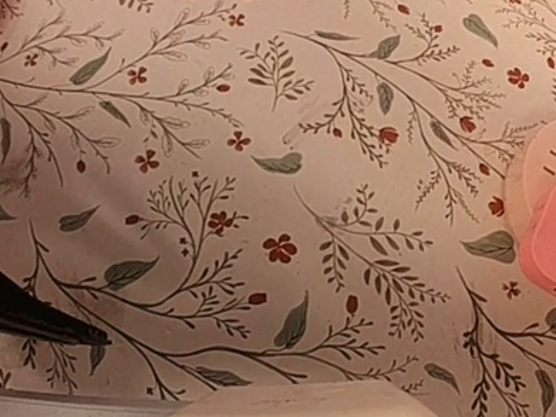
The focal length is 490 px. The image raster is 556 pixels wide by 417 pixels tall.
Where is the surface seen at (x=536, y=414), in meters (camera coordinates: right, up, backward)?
(0.143, -0.114, -0.225)

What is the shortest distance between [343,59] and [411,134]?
66 mm

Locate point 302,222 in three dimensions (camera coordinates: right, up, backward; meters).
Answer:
(0.013, -0.008, -0.263)

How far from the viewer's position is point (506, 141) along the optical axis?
0.280 metres

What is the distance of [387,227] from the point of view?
0.262 m

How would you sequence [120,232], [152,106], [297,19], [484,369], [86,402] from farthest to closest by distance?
[297,19] > [152,106] > [120,232] > [484,369] > [86,402]

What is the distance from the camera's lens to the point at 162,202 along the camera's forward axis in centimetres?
26.7

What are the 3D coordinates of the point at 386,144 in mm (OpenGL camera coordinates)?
(63, 38, -279)

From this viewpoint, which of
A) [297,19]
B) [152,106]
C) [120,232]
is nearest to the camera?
[120,232]

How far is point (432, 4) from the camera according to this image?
1.037ft

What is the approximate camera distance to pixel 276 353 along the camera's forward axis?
24.0cm

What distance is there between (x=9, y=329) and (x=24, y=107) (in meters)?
0.178

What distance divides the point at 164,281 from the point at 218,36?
0.532 ft

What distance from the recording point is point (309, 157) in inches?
10.85

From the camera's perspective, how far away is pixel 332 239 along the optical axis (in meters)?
0.260

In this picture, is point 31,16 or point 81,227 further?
point 31,16

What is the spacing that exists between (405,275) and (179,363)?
0.421 feet

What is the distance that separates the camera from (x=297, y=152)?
0.277 metres

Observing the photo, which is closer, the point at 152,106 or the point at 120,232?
the point at 120,232

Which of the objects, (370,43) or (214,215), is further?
(370,43)

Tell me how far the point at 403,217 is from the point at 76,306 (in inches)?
7.40

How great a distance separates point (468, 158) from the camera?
10.85 inches

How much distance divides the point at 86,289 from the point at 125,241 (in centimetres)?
3.5
